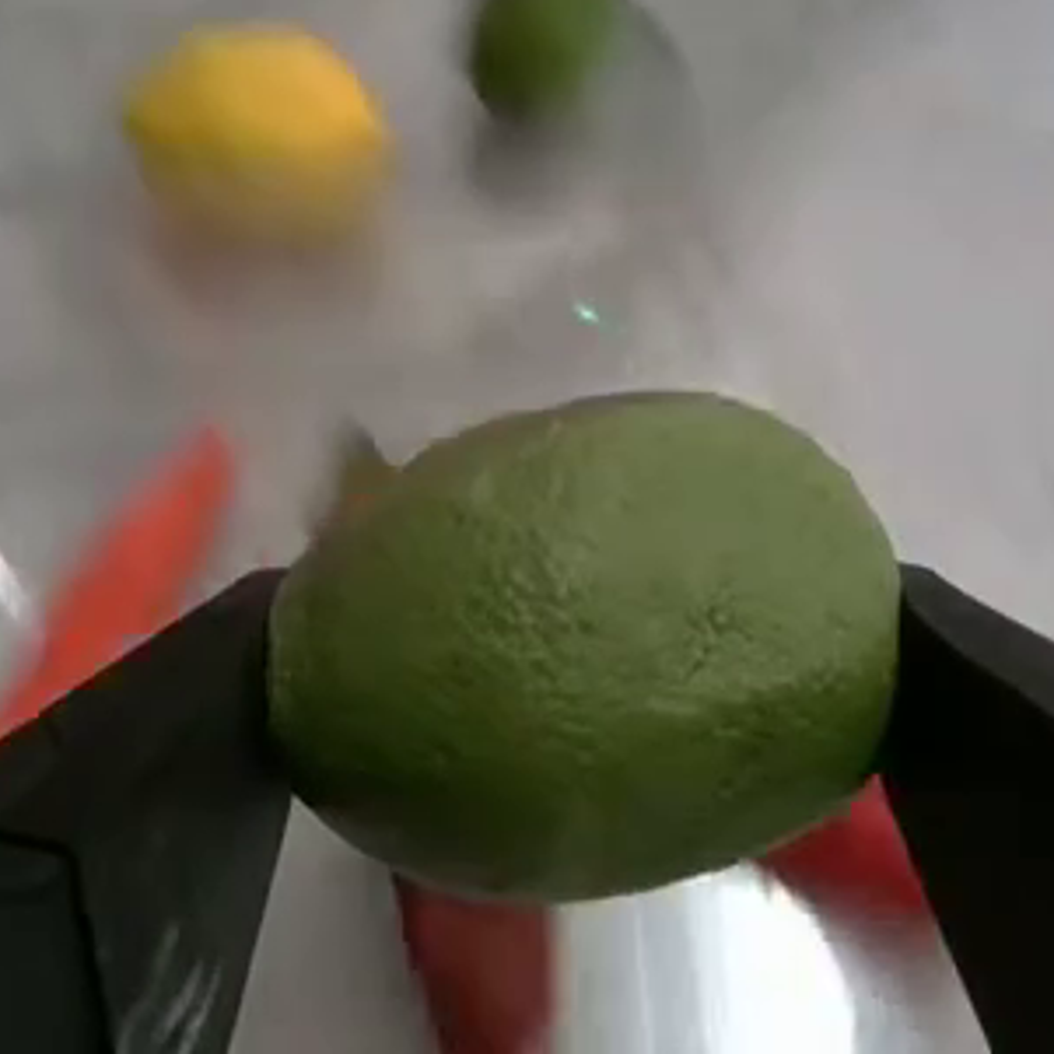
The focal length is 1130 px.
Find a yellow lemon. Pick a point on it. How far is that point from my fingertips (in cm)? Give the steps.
Where the fingertips would meet: pixel (579, 622), depth ~ 10.9 cm
Yellow lemon: pixel (253, 113), depth ~ 31.1 cm
Forward = object depth - fingertip depth = 31.1 - 10.9 = 20.2 cm
Right of the fingertips ~ -7.0 cm
Down from the fingertips ~ -10.5 cm
Distance = sqrt(forward**2 + right**2 + down**2) = sqrt(20.2**2 + (-7.0)**2 + (-10.5)**2) = 23.8 cm
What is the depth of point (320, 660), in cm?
8.9
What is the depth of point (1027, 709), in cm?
7.6
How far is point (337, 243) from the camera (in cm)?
33.1
